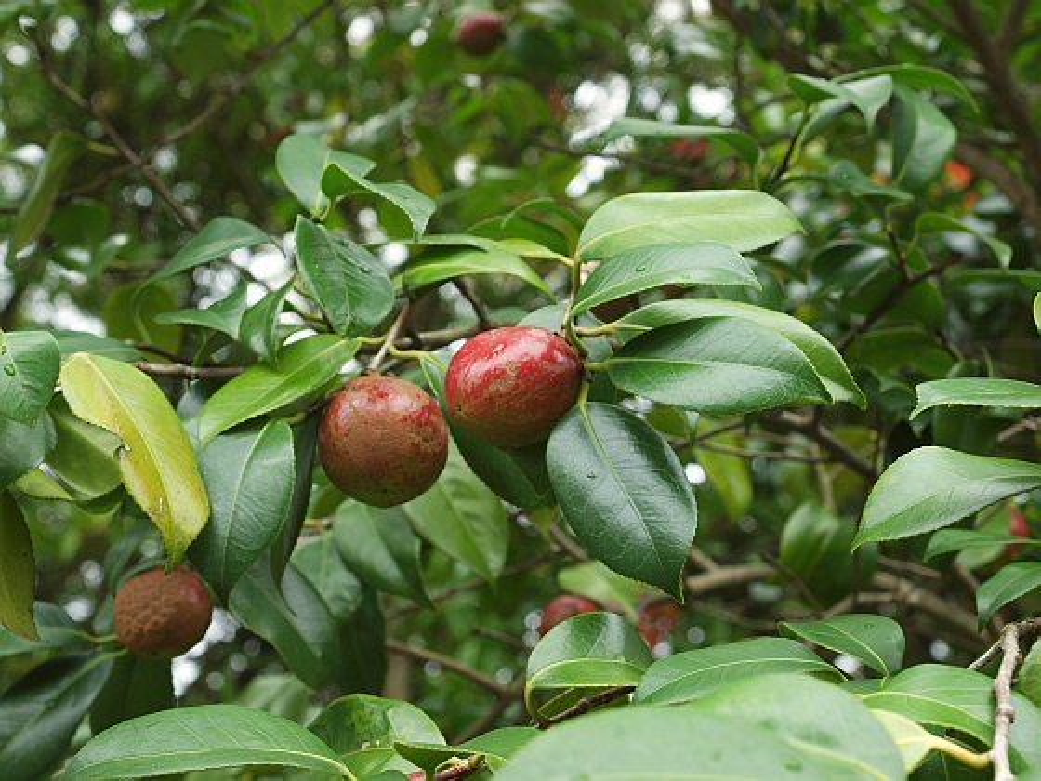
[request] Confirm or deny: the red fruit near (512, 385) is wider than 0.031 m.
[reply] Yes
